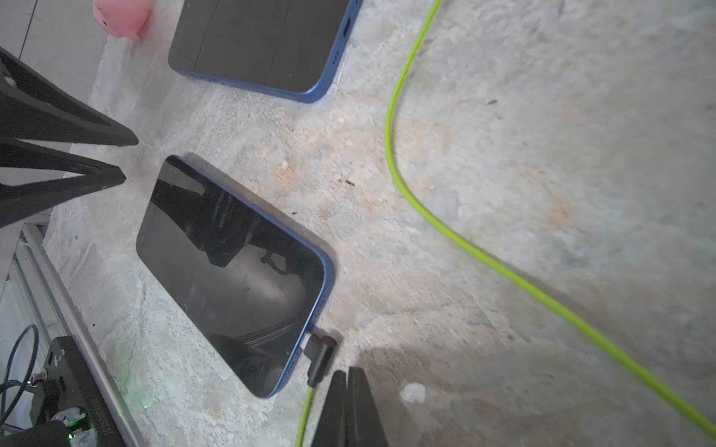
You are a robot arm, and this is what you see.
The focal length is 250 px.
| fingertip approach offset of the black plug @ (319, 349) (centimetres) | 1.2 |
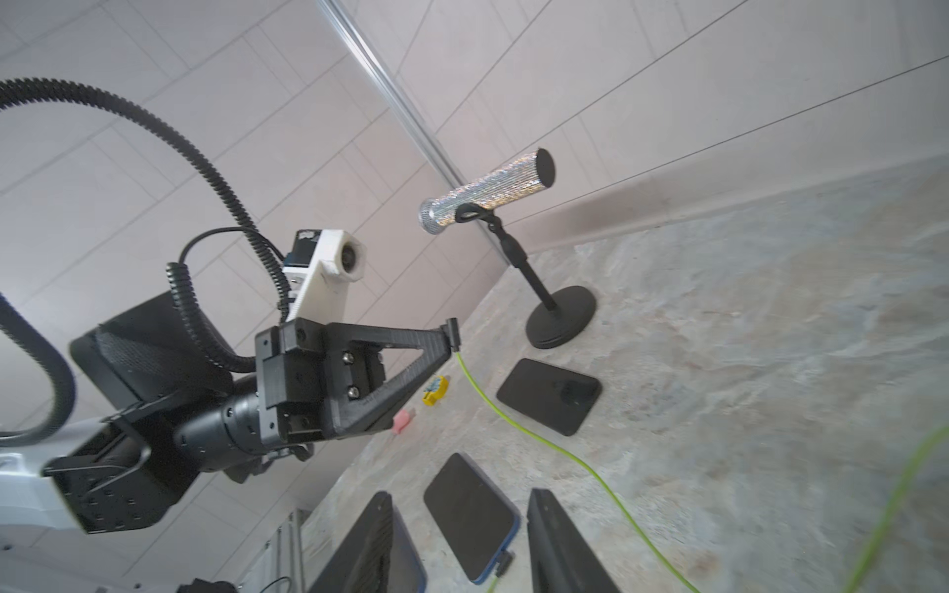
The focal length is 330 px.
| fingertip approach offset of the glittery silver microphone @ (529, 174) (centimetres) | 30.9 |
